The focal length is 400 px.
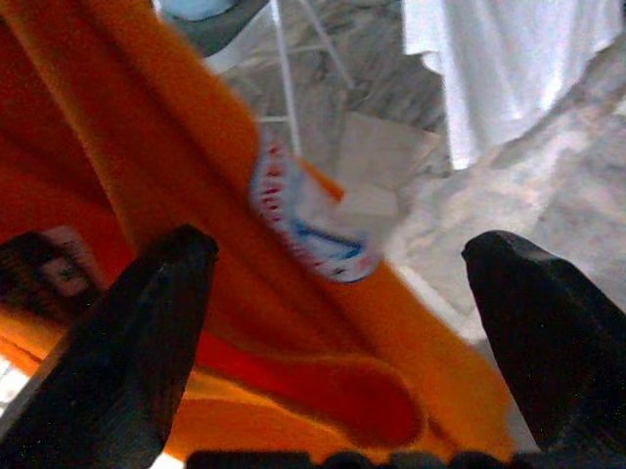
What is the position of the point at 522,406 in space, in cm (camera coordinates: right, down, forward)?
(4.0, 3.4, 7.6)

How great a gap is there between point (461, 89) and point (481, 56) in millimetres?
62

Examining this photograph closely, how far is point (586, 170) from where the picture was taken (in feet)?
2.558

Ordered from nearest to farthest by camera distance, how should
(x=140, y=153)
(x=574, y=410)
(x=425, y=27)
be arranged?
(x=574, y=410) → (x=140, y=153) → (x=425, y=27)

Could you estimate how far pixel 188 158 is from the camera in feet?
0.334

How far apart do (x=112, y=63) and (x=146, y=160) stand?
21 mm

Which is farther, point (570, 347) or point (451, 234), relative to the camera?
point (451, 234)

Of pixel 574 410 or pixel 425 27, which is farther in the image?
pixel 425 27

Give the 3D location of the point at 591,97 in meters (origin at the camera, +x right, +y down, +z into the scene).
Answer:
(0.606, -0.287, 0.862)

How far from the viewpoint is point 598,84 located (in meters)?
0.872

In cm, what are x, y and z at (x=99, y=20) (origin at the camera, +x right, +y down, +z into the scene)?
(-4.2, -4.2, 7.9)

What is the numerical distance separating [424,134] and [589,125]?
0.338m

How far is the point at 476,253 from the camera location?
9.8cm

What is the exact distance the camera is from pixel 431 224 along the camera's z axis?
2.772 feet

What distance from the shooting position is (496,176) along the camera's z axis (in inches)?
33.33

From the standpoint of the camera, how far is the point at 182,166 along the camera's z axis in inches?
3.97

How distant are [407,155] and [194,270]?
93.7 cm

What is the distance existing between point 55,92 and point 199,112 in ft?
0.096

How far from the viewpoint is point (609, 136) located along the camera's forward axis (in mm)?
799

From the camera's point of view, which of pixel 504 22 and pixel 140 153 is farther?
pixel 504 22

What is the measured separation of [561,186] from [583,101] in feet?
0.766

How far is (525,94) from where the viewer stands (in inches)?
30.30

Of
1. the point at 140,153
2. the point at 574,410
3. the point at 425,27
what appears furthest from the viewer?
the point at 425,27
